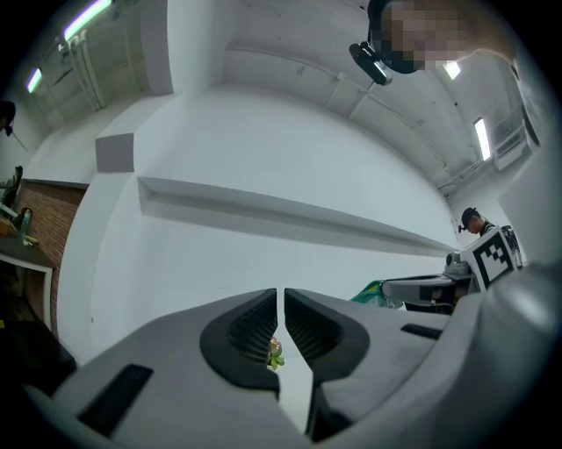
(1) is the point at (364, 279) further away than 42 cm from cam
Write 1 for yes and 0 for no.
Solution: 1
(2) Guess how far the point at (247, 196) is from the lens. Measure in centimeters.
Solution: 64.2 cm
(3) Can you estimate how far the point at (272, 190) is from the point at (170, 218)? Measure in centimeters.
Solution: 57.2 cm
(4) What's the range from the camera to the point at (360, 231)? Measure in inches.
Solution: 35.3 in
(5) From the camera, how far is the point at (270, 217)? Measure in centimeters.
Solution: 75.2 cm
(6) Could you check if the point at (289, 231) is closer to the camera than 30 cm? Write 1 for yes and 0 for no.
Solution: 0
